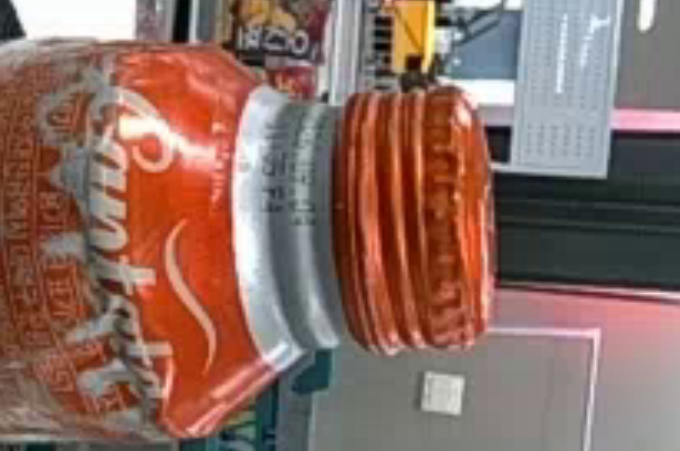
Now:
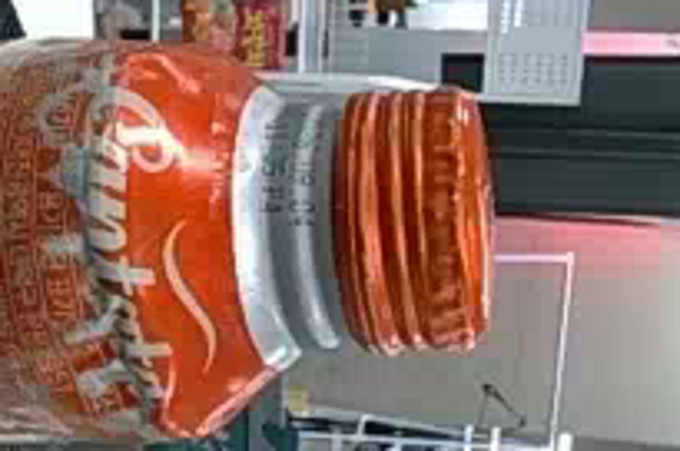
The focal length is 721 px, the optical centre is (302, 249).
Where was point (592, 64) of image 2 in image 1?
[618, 139]
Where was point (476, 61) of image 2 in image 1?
[503, 133]
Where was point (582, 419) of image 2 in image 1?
out of view
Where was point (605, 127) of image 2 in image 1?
[632, 201]
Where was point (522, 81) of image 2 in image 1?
[549, 153]
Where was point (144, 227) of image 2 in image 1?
moved
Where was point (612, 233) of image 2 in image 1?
[639, 310]
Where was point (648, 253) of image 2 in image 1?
[677, 332]
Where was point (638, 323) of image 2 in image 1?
[667, 404]
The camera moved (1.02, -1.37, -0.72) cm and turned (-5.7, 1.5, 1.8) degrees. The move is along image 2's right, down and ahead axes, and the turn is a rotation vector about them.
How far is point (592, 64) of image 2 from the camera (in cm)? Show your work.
In image 1: (618, 139)
Lens distortion: small
Without the rotation = (618, 139) rotated by (5.7, -1.5, -1.8) degrees = (597, 56)
Shift in y = 56 - 64 = -8 px, too small to triangulate
Estimated depth ≈ 151.9 cm
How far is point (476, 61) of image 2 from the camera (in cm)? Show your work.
In image 1: (503, 133)
Lens distortion: small
Without the rotation = (503, 133) rotated by (5.7, -1.5, -1.8) degrees = (482, 53)
Shift in y = 53 - 61 = -8 px, too small to triangulate
Estimated depth ≈ 158.1 cm
